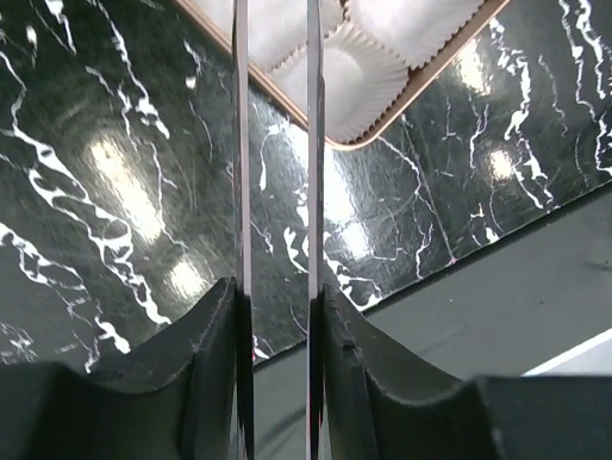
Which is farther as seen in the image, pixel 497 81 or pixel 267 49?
pixel 497 81

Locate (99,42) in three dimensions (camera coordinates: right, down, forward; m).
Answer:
(-0.118, -0.107, 0.260)

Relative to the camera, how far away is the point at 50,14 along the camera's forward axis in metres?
0.251

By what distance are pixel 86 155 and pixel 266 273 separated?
0.455ft

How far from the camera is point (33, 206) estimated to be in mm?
280

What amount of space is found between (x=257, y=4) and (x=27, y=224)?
193 millimetres

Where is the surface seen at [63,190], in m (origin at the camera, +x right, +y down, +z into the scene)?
(-0.150, -0.025, 0.281)

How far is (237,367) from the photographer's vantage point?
0.411ft

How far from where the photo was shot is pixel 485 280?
1.175ft

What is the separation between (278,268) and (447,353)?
6.18 inches

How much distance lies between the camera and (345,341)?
0.095 metres

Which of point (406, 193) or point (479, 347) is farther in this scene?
point (479, 347)

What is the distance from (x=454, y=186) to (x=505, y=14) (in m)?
0.113

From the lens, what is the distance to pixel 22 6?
0.247m

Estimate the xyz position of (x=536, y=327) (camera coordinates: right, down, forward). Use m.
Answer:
(0.186, 0.079, 0.380)

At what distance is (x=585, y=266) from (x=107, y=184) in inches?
14.11

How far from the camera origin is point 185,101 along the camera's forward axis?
0.279 metres

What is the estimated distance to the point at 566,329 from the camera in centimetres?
38.7

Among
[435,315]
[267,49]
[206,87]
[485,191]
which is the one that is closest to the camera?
[267,49]

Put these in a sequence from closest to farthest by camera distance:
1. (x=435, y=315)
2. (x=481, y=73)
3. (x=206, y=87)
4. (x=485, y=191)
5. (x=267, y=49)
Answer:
(x=267, y=49)
(x=206, y=87)
(x=481, y=73)
(x=485, y=191)
(x=435, y=315)

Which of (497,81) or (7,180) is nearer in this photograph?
(7,180)

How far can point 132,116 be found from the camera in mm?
276

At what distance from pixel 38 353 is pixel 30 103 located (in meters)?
0.168
